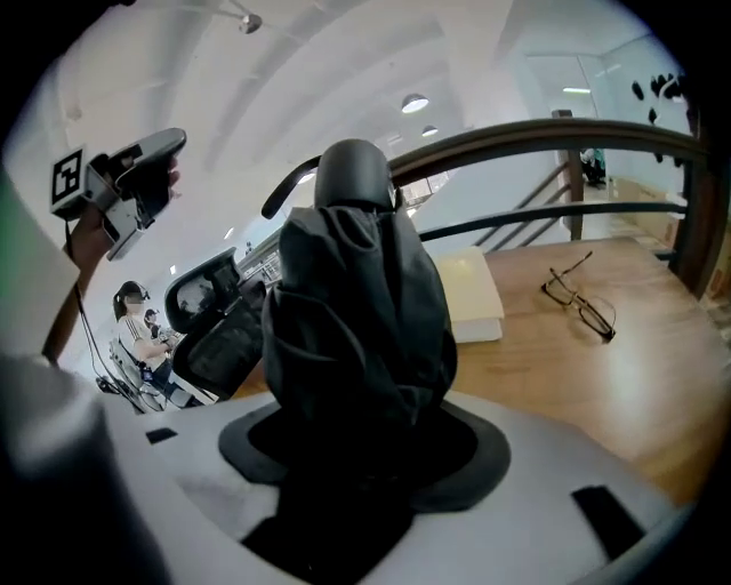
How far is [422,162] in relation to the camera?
37.1cm

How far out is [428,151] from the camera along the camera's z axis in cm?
33.7

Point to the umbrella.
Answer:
[360,310]

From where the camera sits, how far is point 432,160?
1.180ft

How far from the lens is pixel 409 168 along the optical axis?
1.296 feet
